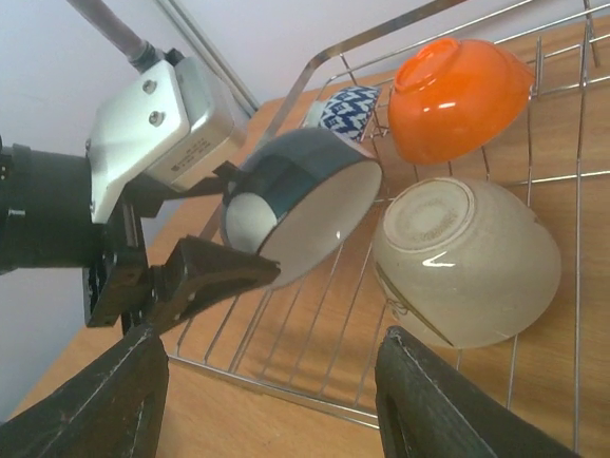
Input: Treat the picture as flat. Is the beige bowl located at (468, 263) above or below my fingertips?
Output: above
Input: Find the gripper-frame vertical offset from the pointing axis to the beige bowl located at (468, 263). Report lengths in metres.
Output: 0.058 metres down
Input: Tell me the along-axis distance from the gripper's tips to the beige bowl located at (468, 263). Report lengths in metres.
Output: 0.120 metres
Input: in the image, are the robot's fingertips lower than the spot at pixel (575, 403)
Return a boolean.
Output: false
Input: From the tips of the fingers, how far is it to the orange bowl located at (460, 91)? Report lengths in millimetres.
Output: 265 millimetres
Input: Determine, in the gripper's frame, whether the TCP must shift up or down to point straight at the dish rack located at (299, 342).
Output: down
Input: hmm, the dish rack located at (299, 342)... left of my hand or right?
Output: right
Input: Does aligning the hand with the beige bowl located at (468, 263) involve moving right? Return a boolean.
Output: true
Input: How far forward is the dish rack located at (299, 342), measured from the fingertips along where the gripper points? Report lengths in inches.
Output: 8.1 inches
